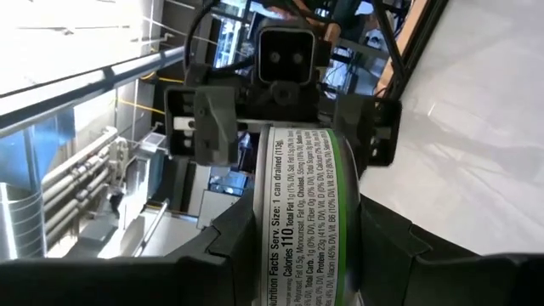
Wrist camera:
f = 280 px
Operator: Can you tell how much farther the camera is from the surface at column 39, row 56 than from the surface at column 264, row 31?
Robot: 2246 millimeters
Operator: For the surface at column 497, row 187 and the surface at column 287, row 59, whose distance to the camera is larger?
Robot: the surface at column 497, row 187
Operator: Find the distance between the surface at column 81, row 59 and the camera.
Robot: 2971 millimeters
